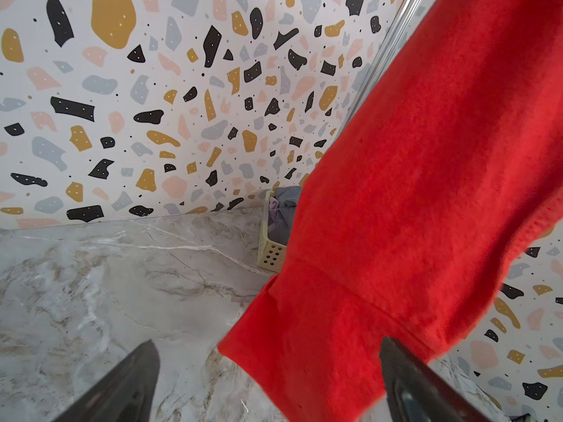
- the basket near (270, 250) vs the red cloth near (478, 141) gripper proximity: The red cloth
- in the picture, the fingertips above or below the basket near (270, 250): Below
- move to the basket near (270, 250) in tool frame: Right: 0.006 m; down: 0.204 m; forward: 0.369 m
